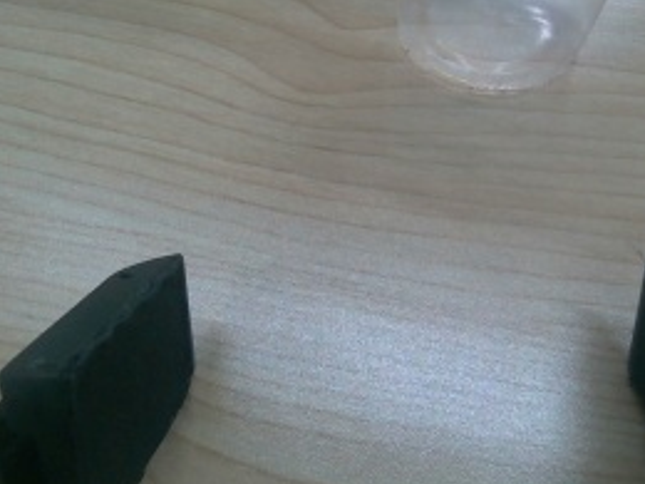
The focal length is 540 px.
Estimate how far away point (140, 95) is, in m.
0.135
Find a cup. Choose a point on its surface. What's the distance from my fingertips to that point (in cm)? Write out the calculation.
Where the fingertips would meet: pixel (406, 284), depth ≈ 11.2 cm
Cup: pixel (497, 18), depth ≈ 13.9 cm
Forward = object depth − fingertip depth = 13.9 − 11.2 = 2.7 cm
Right of the fingertips ≈ 2.6 cm
Down from the fingertips ≈ -6.7 cm
Straight-line distance = √(forward² + right² + down²) = √(2.7² + 2.6² + (-6.7)²) = 7.7 cm
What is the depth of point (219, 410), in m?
0.098
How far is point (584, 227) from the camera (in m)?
0.116
